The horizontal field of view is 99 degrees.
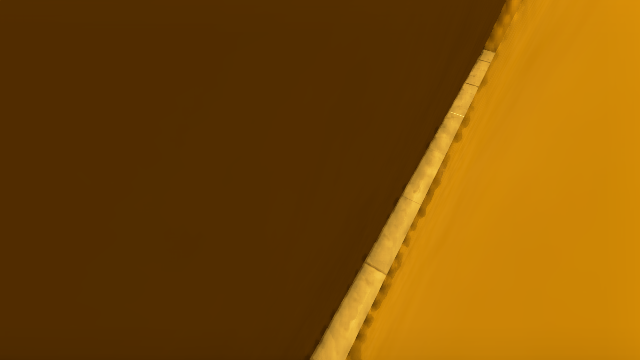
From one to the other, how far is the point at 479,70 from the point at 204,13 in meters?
2.493

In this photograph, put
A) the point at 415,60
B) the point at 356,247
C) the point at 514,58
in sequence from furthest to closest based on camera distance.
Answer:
the point at 356,247, the point at 415,60, the point at 514,58

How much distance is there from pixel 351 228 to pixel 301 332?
22.2 cm

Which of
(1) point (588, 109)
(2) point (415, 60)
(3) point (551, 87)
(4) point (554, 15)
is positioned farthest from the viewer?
(2) point (415, 60)

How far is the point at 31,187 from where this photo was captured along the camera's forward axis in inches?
2.62

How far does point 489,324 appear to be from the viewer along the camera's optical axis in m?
0.049

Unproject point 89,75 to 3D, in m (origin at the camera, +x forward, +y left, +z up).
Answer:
(0.067, 0.056, 0.025)

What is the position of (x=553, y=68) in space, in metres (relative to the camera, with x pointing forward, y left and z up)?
(0.095, -0.080, 0.038)

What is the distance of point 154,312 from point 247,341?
16.5cm

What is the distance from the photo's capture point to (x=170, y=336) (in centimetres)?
14.6

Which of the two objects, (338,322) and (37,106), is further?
(338,322)

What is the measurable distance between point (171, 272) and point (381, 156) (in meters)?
0.369

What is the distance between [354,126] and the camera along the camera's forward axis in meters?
0.259

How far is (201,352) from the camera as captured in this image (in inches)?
7.35

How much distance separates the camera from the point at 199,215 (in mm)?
124

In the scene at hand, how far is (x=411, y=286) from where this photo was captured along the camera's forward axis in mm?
178

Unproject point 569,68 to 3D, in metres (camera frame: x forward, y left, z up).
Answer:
(0.077, -0.070, 0.031)

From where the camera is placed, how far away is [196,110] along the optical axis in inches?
3.86

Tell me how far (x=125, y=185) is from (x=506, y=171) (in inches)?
4.79

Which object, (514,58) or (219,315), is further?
(514,58)

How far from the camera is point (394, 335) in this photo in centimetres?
14.7

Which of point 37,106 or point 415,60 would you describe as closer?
point 37,106

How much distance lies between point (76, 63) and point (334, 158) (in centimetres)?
19.8
